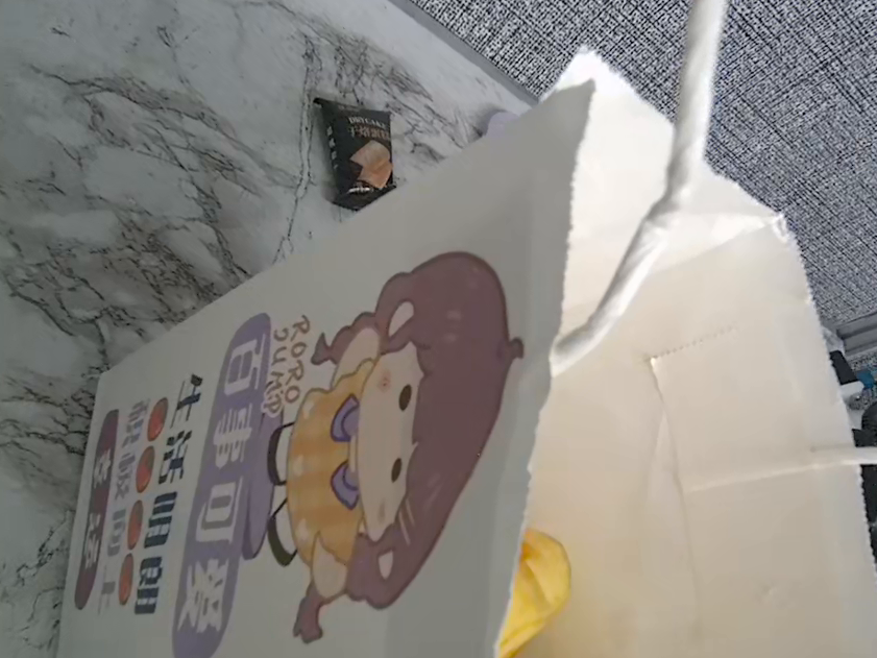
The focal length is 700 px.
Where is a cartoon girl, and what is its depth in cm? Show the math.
Pixel: (379, 444)
Edge pixels: (299, 606), (467, 253)
Span in pixels = √((467 − 299)² + (606 − 253)²) = 391 px
Actual span ≈ 7.7 cm
Distance = focal length × actual span ÷ span in pixels = 700 × 7.7 ÷ 391 = 13.8 cm
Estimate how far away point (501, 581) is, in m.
0.10
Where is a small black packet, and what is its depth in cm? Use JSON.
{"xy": [358, 127], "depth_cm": 45.7}
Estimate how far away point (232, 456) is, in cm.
19.2
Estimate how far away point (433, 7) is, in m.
0.59
